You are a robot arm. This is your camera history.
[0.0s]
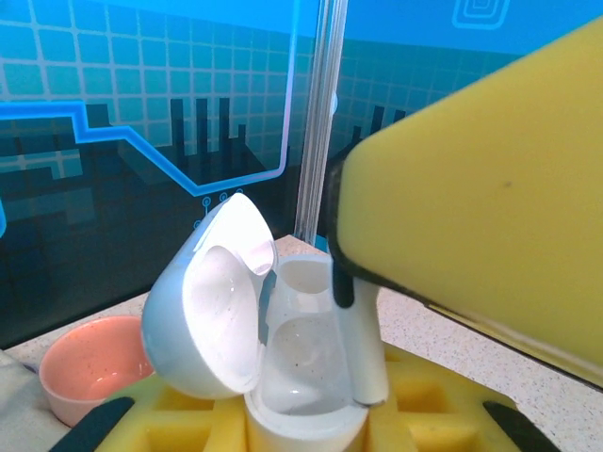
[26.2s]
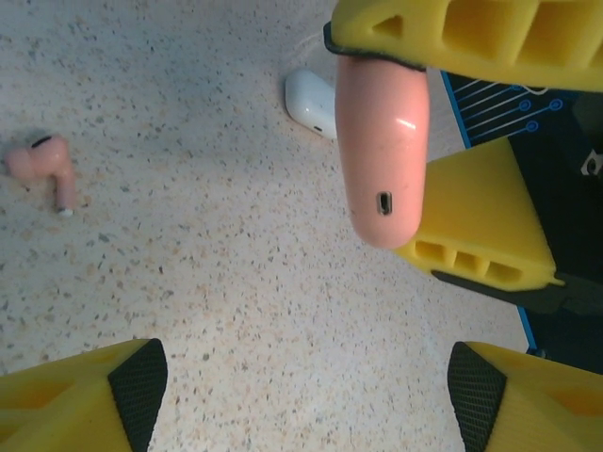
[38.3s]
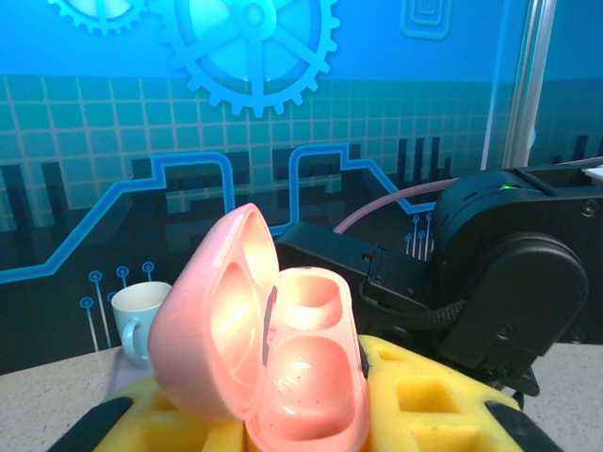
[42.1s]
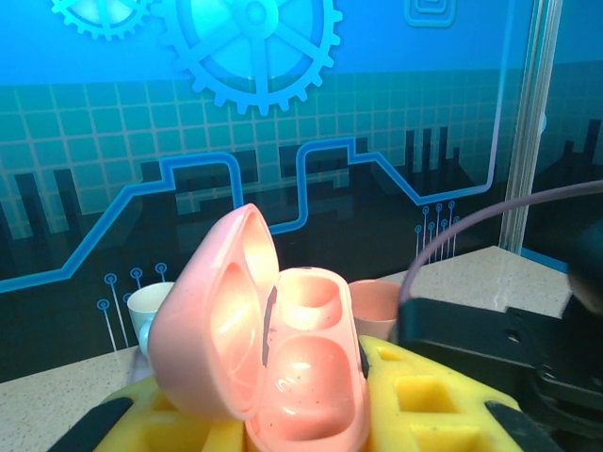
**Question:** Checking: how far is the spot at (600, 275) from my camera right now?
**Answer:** Around 0.143 m.

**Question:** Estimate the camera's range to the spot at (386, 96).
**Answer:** Around 0.668 m.

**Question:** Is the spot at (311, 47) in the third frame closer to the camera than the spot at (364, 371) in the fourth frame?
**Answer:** No.

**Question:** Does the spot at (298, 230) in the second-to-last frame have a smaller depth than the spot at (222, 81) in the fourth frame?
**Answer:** Yes.

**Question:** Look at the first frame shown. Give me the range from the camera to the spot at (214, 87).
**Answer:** Around 0.568 m.

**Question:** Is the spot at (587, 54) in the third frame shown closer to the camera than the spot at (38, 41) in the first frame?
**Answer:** No.

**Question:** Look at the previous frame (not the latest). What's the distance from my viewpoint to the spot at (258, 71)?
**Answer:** Around 0.565 m.

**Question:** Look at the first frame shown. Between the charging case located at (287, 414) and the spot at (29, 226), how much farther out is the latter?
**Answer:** Around 0.380 m.

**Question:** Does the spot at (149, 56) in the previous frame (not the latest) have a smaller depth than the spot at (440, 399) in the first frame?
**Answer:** No.

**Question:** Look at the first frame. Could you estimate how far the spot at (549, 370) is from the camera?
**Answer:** Around 0.520 m.

